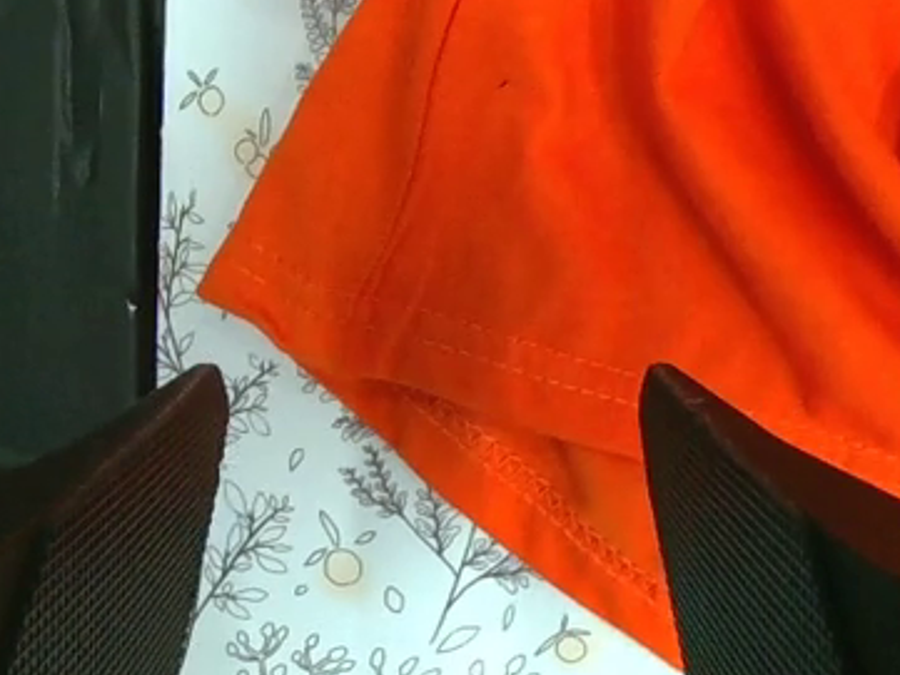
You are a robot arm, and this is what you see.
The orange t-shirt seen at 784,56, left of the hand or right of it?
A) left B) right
B) right

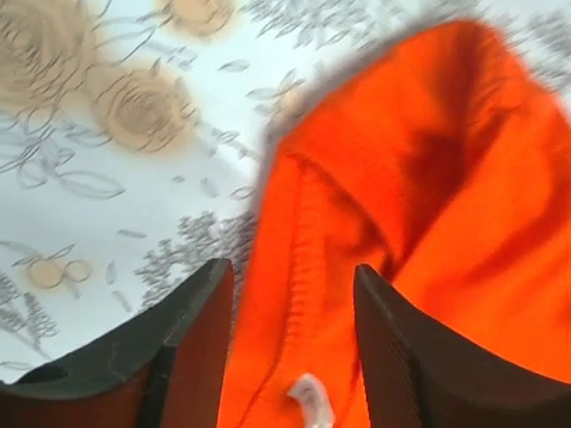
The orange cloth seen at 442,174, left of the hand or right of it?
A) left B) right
B) right

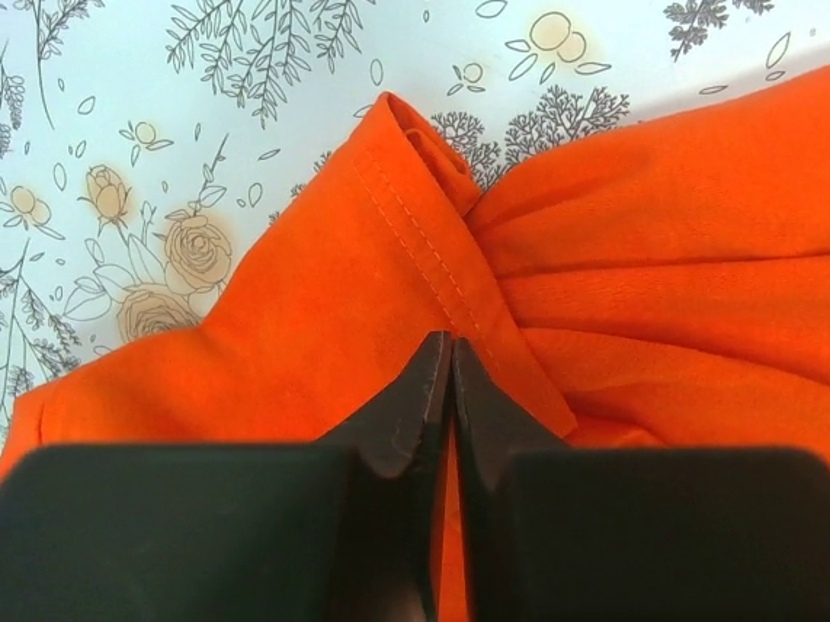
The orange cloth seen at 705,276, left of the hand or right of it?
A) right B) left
A) right

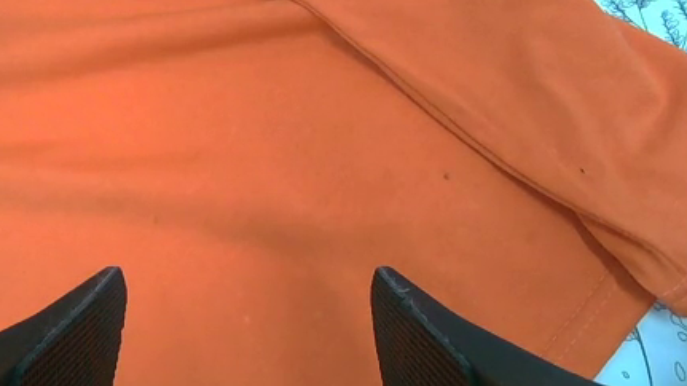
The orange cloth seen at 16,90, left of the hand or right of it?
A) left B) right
A) left

